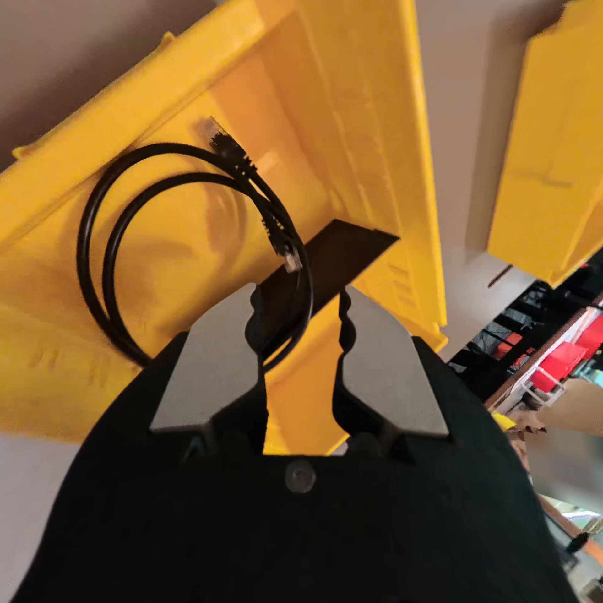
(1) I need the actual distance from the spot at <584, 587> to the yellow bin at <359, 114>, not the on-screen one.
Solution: About 824.2 centimeters.
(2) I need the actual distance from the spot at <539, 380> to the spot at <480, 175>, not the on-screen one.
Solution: About 180.0 centimeters.
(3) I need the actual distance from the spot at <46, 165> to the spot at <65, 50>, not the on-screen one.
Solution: About 6.9 centimeters.
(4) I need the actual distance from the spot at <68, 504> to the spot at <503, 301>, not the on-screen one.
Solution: About 75.8 centimeters.
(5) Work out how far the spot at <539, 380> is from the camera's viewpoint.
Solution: Approximately 150.7 centimeters.
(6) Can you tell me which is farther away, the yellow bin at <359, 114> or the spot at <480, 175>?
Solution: The more distant is the spot at <480, 175>.
